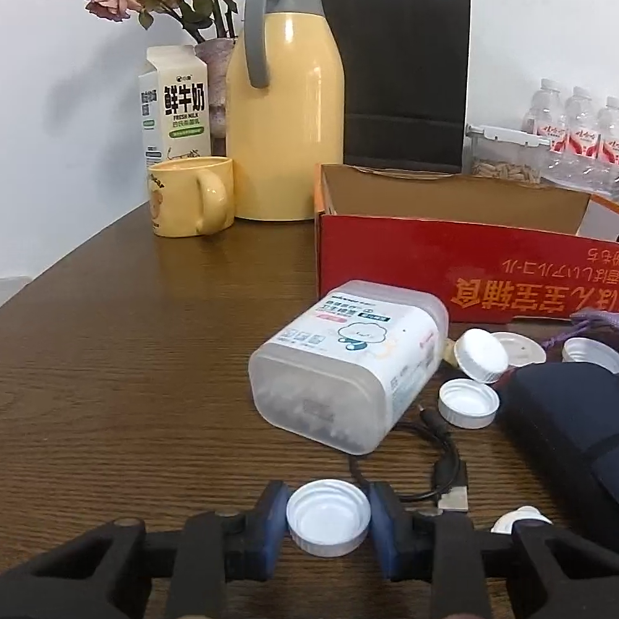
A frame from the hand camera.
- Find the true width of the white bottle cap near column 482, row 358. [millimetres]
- 28 millimetres
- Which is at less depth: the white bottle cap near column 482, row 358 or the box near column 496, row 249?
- The white bottle cap
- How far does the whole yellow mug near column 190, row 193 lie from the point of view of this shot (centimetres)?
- 43 centimetres
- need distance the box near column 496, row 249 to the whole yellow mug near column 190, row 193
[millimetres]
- 316 millimetres
